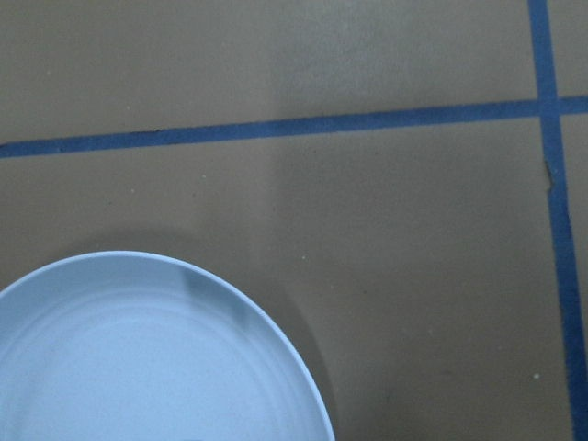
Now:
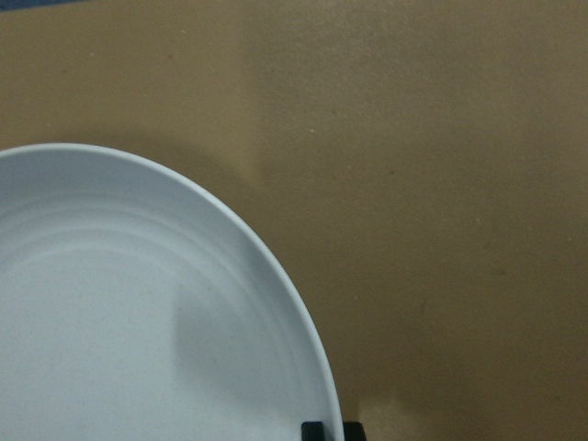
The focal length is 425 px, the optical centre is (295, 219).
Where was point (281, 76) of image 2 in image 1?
[280, 214]
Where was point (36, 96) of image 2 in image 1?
[88, 222]
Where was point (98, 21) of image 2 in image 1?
[137, 164]
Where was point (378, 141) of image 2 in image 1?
[354, 268]
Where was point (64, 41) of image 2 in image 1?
[111, 179]
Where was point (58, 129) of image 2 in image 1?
[105, 249]
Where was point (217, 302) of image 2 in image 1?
[230, 393]
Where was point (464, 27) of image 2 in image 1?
[419, 180]
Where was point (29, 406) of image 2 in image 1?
out of view
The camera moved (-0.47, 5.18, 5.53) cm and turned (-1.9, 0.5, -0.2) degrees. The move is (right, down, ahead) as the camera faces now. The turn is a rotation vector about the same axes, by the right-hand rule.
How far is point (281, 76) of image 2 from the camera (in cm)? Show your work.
Match in image 1: (280, 214)
Lens distortion: small
Corrected for the turn = (280, 214) rotated by (1.9, -0.5, 0.2) degrees = (276, 200)
Disparity in y = 200 - 76 = 124 px
Pixels from centre = 200 - 219 = -19 px
Depth = (focal length * move down - pixels from centre * move ahead) / disparity = (425 * 5.18 - (-19) * 5.53) / 124 = (2201.5 - (-105.07)) / 124 = 2306.57 / 124 = 18.6 cm
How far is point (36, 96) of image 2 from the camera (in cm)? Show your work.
Match in image 1: (88, 222)
Lens distortion: small
Corrected for the turn = (88, 222) rotated by (1.9, -0.5, 0.2) degrees = (83, 207)
Disparity in y = 207 - 96 = 111 px
Pixels from centre = 207 - 219 = -12 px
Depth = (focal length * move down - pixels from centre * move ahead) / disparity = (425 * 5.18 - (-12) * 5.53) / 111 = (2201.5 - (-66.36)) / 111 = 2267.86 / 111 = 20.4 cm
